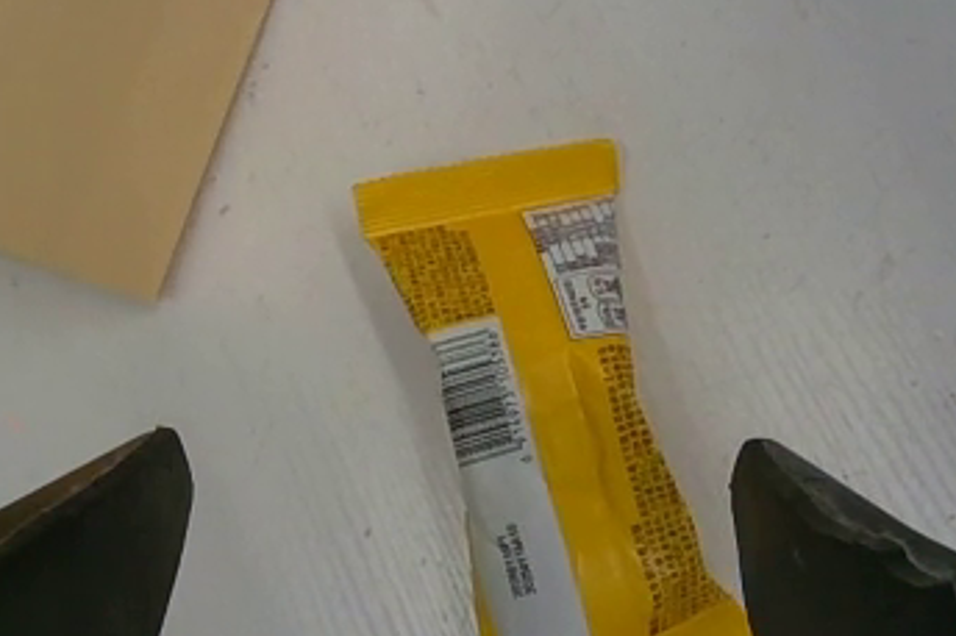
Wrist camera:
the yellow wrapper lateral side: Right.
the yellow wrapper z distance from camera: 24cm.
